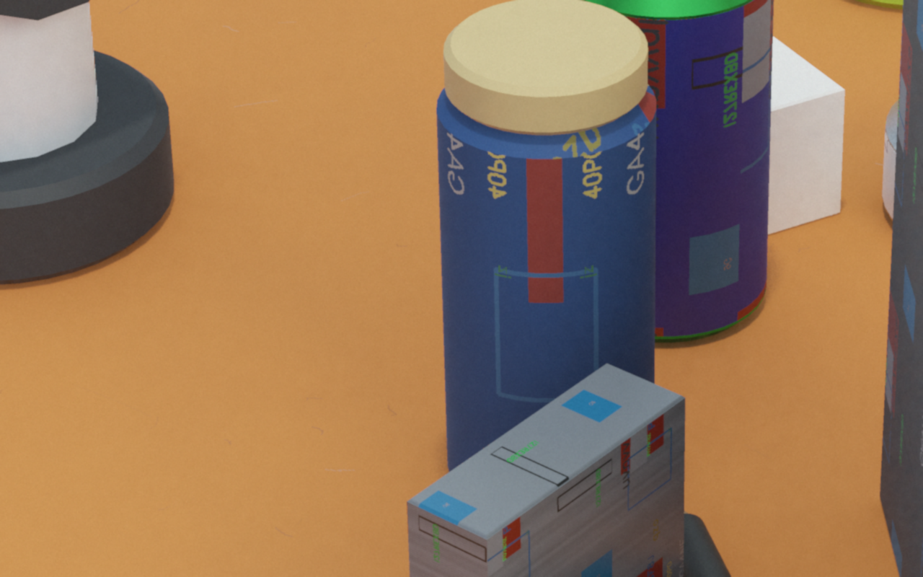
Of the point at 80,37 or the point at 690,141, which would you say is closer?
the point at 690,141

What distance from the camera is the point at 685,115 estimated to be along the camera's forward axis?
107.0cm

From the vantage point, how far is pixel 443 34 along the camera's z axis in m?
1.30

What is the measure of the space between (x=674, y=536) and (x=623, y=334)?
0.208 ft

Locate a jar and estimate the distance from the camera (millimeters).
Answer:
[542, 210], 972 millimeters

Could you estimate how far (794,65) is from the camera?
46.10 inches

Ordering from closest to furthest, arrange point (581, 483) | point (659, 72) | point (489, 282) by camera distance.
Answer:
point (581, 483)
point (489, 282)
point (659, 72)

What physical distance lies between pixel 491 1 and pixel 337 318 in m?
0.23

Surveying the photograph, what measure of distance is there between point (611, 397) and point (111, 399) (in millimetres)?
207

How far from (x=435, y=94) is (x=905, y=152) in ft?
1.07

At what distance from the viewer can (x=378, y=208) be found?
1193mm

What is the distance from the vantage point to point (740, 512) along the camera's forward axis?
1038 millimetres

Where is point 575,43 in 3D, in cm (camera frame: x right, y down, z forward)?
(3.1, -6.8, 97.7)

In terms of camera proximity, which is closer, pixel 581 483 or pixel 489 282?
pixel 581 483

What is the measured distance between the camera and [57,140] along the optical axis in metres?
1.16

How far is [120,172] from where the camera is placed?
115.4cm

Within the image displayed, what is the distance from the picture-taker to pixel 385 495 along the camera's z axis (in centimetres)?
105.0

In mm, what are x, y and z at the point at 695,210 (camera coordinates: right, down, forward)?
(72, -24, 1088)
